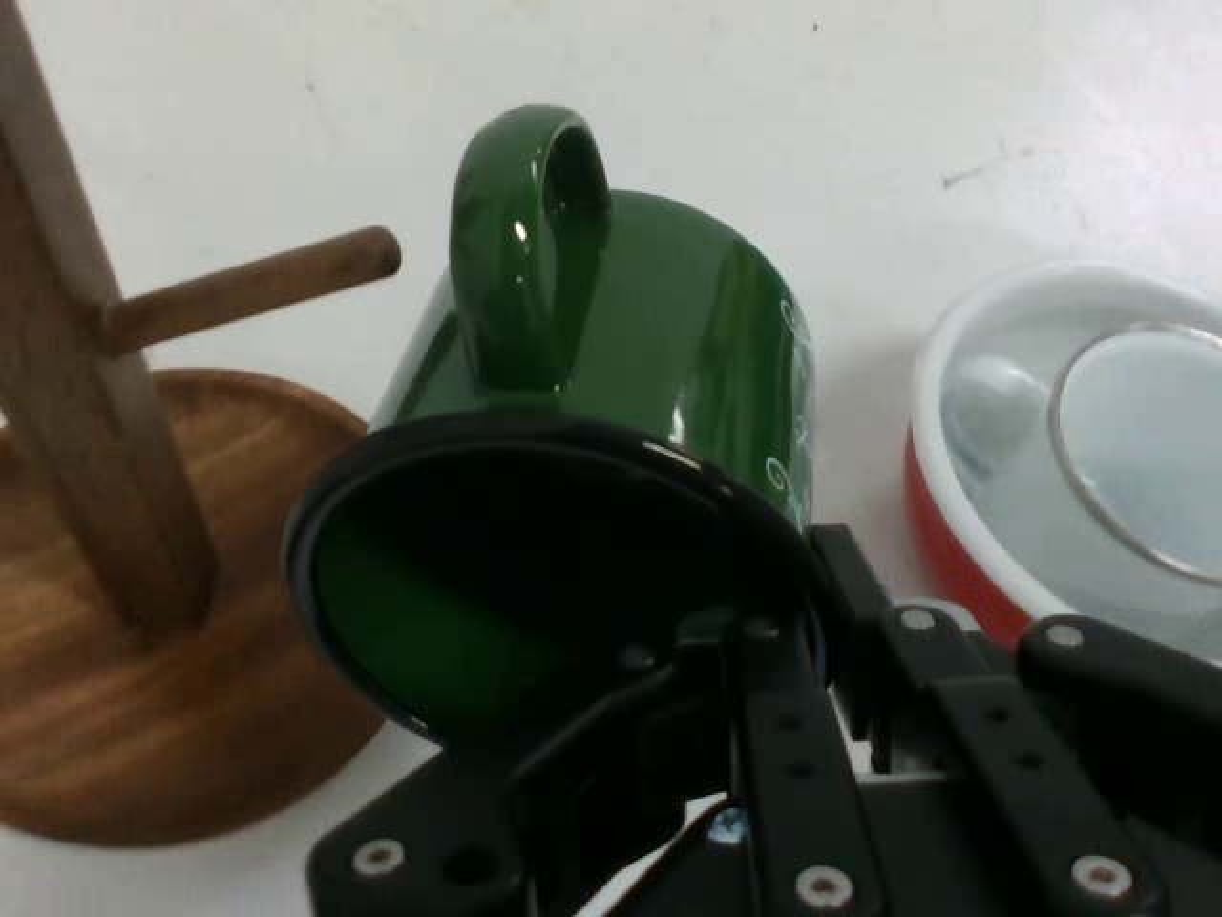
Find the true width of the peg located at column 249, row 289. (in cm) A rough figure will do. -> 1
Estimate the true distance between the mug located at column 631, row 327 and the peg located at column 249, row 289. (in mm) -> 96
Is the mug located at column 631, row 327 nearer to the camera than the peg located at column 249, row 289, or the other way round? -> mug
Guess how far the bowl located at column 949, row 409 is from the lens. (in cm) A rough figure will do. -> 35
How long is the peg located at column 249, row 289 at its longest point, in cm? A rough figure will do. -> 7
